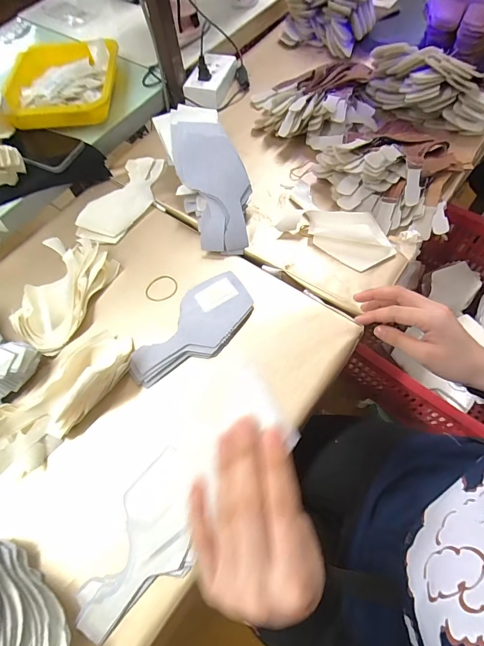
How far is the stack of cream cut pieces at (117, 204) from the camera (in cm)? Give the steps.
Endpoints: (162, 159), (86, 239)
True span ≈ 18.5 cm
Span in the image = √((162 − 86)² + (239 − 159)²) = 110 px
Focal length ≈ 360 px
Depth = focal length × true span ÷ span in the image = 360 × 18.5 ÷ 110 = 60.5 cm
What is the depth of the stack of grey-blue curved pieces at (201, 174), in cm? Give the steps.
Endpoints: (183, 106), (240, 254)
True span ≈ 25.1 cm
Span in the image = √((240 − 183)² + (254 − 106)²) = 159 px
Depth = focal length × true span ÷ span in the image = 360 × 25.1 ÷ 159 = 56.8 cm
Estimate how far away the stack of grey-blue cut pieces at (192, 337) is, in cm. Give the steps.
Endpoints: (239, 280), (142, 387)
True span ≈ 19.6 cm
Span in the image = √((239 − 142)² + (387 − 280)²) = 144 px
Depth = focal length × true span ÷ span in the image = 360 × 19.6 ÷ 144 = 49.0 cm
